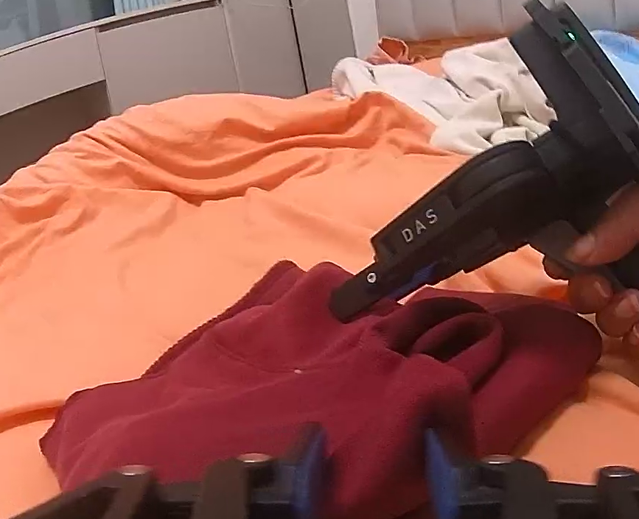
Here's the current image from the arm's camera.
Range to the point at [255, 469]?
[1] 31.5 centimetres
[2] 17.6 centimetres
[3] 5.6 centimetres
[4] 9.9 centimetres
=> [4]
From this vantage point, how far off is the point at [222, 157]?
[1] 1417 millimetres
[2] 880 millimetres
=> [2]
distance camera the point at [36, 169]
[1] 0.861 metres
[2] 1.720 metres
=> [1]
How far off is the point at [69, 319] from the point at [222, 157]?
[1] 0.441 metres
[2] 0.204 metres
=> [1]
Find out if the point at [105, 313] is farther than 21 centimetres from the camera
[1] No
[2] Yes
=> [2]
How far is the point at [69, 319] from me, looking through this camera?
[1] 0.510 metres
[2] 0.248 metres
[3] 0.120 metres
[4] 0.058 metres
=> [1]
